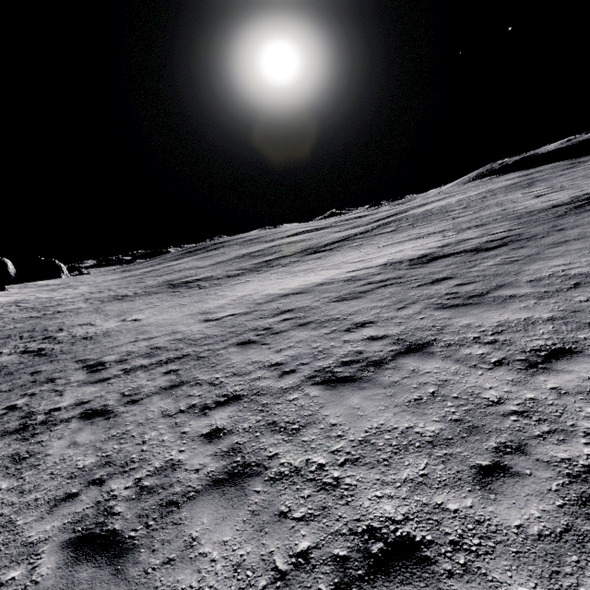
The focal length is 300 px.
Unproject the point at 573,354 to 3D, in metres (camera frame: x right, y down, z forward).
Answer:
(4.32, 0.92, 4.57)

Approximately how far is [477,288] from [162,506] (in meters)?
8.98

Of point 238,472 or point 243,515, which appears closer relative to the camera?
point 243,515

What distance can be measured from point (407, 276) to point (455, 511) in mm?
10239

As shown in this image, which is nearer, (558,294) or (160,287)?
(558,294)

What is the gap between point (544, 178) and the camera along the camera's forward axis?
94.3 ft

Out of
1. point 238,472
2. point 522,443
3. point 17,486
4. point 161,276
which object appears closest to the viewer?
point 522,443

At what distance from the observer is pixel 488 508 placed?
2801 mm

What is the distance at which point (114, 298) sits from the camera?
2872 cm

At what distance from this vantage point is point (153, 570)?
3084 millimetres

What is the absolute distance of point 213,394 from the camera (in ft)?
21.4

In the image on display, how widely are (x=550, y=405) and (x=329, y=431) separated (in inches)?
113

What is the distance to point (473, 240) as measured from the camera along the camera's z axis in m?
14.9

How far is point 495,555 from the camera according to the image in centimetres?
244

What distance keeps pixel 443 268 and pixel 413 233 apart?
1172 centimetres

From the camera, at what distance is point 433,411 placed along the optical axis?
13.8 feet

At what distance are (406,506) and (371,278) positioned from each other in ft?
36.2

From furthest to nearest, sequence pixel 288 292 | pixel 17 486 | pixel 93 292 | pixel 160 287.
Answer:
pixel 93 292 → pixel 160 287 → pixel 288 292 → pixel 17 486

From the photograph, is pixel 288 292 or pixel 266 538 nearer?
pixel 266 538

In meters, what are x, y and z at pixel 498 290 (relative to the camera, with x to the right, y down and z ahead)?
(5.49, -0.11, 7.96)

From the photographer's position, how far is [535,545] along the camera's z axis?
2.44 m

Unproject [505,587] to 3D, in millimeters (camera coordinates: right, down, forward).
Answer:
(1597, 2219, 2236)

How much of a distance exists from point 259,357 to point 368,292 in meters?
5.40
